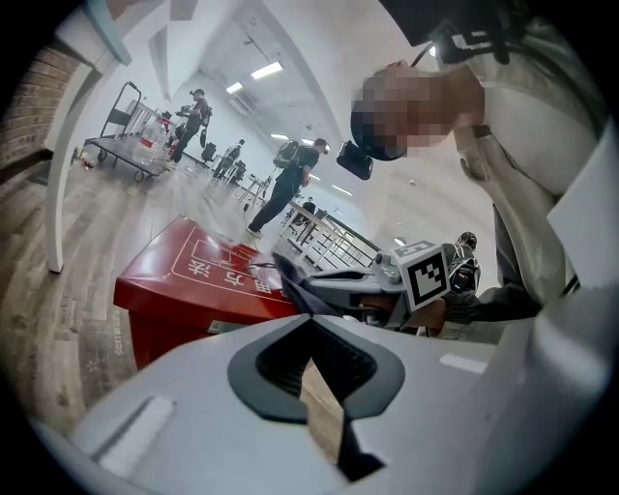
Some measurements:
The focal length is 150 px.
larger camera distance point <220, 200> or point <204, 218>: Point <220, 200>
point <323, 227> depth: 2.18 m
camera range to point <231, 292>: 0.13 m
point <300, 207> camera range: 2.42 m
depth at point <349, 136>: 2.23 m
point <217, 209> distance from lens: 1.95 m
